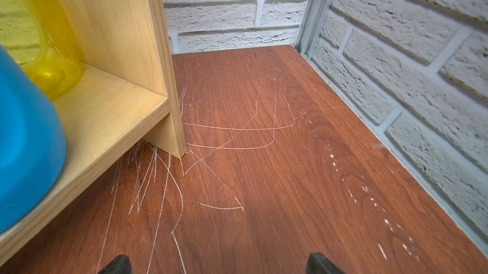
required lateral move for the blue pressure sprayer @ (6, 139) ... Left
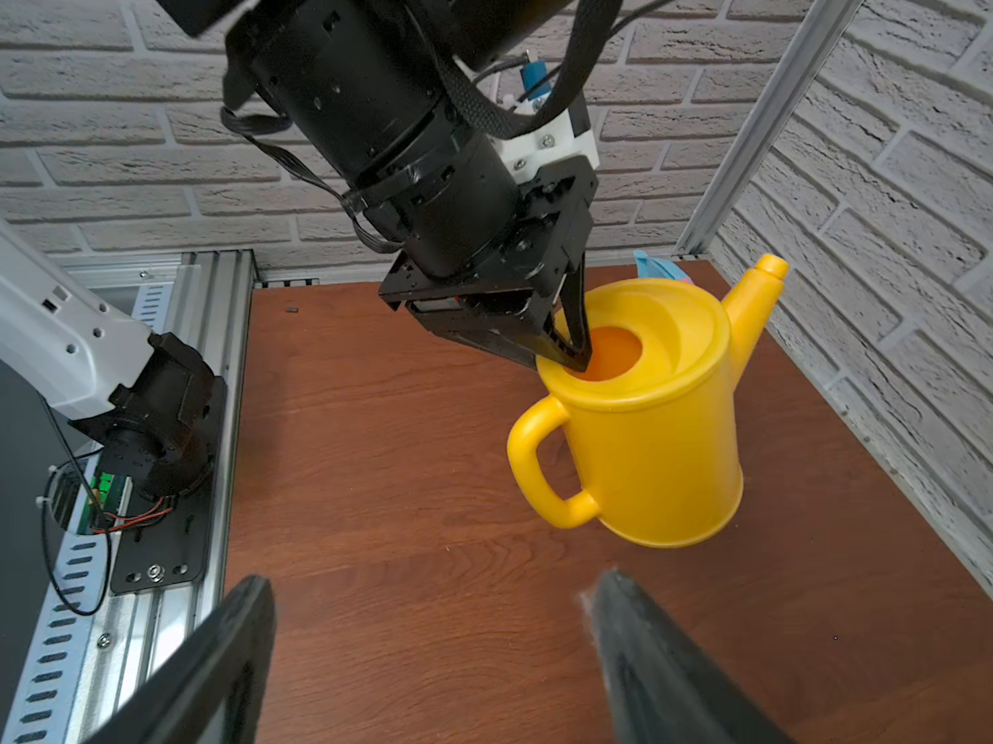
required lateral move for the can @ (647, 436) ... Right
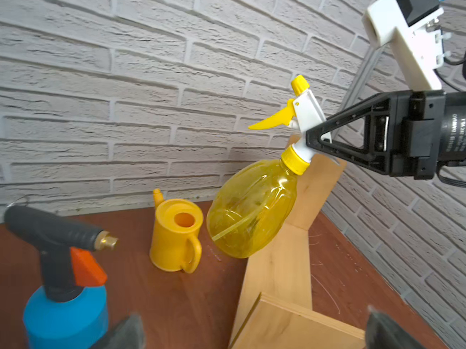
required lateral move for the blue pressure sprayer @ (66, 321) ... Left
